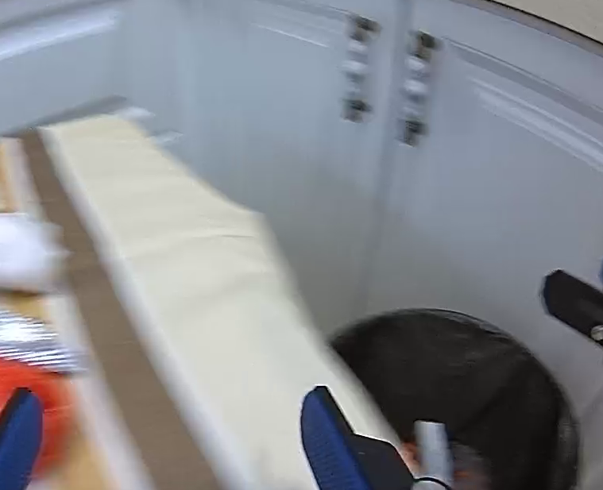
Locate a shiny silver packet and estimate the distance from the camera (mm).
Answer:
[5, 322], 188 mm

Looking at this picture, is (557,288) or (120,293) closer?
(557,288)

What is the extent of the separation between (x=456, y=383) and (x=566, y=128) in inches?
10.50

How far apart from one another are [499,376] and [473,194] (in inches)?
7.11

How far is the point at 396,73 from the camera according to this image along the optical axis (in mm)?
486

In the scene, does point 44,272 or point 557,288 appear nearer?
point 557,288

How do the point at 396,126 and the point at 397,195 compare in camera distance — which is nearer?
the point at 396,126

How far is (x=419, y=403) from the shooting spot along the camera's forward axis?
1.581 feet

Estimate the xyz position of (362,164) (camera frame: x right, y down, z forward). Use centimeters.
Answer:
(7.6, -9.5, 58.4)

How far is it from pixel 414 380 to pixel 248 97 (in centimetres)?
44.8

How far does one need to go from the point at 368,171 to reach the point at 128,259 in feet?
1.276

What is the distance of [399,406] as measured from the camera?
1.584ft

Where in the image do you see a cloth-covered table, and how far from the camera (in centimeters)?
[196, 270], 24.4 centimeters

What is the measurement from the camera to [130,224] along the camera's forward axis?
27.1 cm

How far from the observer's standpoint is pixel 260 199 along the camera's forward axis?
2.547 feet

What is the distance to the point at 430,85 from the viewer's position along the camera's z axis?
0.467 metres

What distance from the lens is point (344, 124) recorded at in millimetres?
576

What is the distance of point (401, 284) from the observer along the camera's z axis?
2.012 ft

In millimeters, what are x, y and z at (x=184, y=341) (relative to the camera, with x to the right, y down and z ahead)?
(-50, 42, 207)
